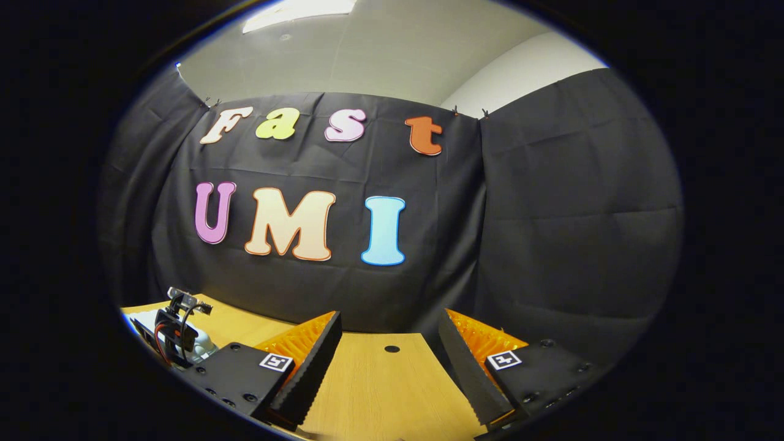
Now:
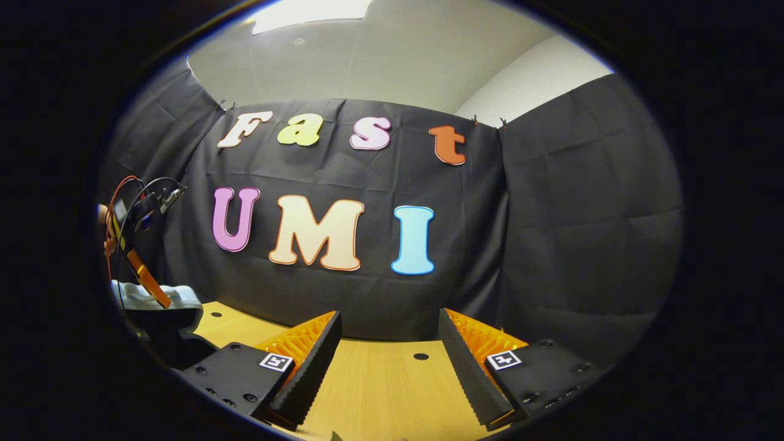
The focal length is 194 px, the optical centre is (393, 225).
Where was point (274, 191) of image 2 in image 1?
[250, 184]
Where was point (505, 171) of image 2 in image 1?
[483, 162]
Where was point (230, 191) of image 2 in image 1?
[210, 185]
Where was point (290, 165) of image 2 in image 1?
[266, 158]
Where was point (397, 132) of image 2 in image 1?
[372, 124]
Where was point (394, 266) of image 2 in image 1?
[364, 256]
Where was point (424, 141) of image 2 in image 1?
[399, 132]
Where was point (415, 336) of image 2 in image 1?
[388, 328]
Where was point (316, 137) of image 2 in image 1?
[292, 130]
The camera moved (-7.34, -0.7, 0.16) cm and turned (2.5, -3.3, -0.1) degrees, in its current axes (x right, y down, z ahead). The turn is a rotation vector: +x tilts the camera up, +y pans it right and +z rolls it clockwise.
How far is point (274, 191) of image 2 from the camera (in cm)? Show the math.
Same point in image 1: (250, 184)
Lens distortion: too large to triangulate
Depth by eye ≈ 66.3 cm
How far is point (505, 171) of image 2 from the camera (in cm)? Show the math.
Same point in image 1: (483, 162)
Lens distortion: too large to triangulate
Depth by eye ≈ 91.9 cm
